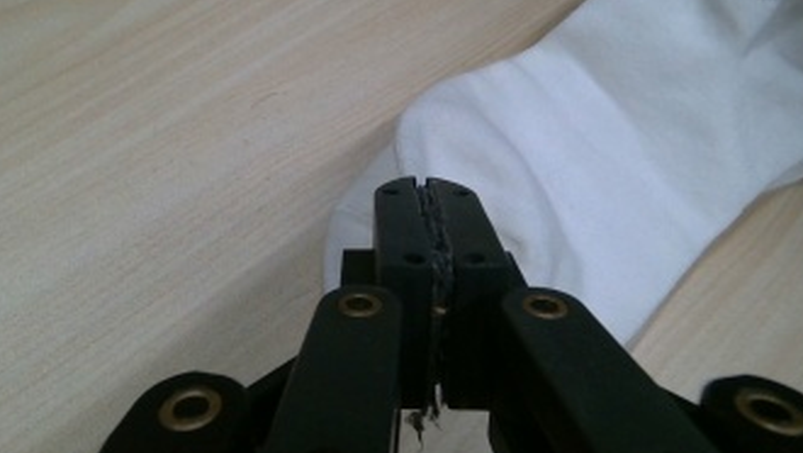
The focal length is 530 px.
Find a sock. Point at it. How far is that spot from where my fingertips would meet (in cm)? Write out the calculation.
Where the fingertips would meet: pixel (422, 232), depth ≈ 11.4 cm
Sock: pixel (619, 135), depth ≈ 16.1 cm
Forward = object depth − fingertip depth = 16.1 − 11.4 = 4.7 cm
Right of the fingertips ≈ 6.4 cm
Down from the fingertips ≈ -2.7 cm
Distance = √(forward² + right² + down²) = √(4.7² + 6.4² + (-2.7)²) = 8.4 cm
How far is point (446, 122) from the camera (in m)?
0.127
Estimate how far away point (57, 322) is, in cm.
12.2
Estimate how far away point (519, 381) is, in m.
0.066
